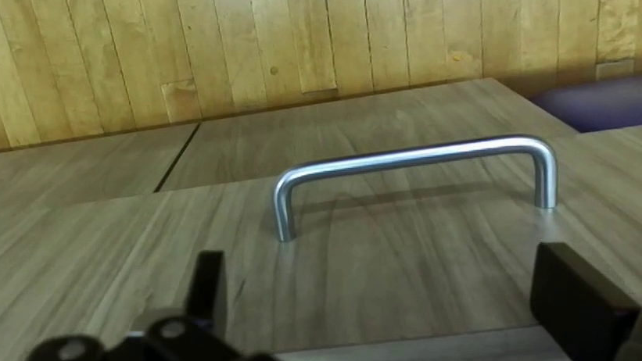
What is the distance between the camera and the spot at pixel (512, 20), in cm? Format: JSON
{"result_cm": 89.7}
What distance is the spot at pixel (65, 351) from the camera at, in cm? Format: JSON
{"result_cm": 10.2}
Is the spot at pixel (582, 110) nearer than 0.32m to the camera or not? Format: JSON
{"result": false}
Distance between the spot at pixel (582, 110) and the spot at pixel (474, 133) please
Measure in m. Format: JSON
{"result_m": 0.152}
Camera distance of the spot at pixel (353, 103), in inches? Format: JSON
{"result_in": 32.6}
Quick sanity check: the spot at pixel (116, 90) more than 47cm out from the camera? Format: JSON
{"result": true}
